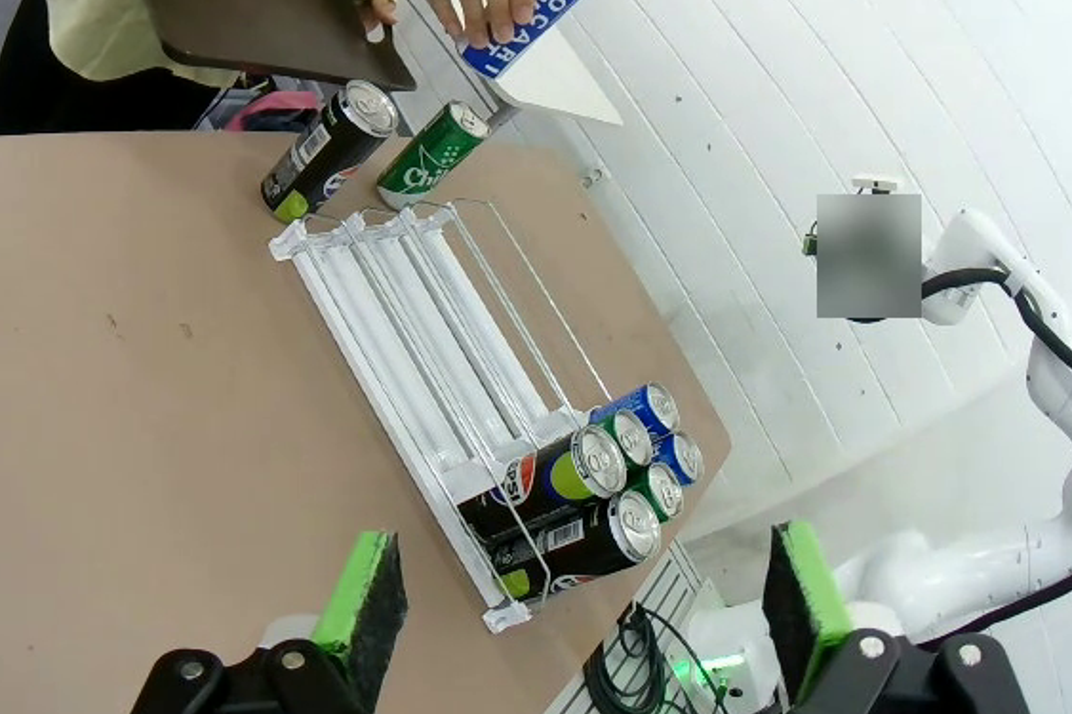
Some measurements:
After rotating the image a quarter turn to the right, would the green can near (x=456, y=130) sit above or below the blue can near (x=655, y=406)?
Above.
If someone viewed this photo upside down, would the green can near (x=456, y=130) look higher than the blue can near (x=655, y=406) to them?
No.
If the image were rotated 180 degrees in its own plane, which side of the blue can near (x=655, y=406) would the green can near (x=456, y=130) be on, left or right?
Right.
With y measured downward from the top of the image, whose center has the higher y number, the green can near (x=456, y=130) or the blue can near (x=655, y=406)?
The blue can.
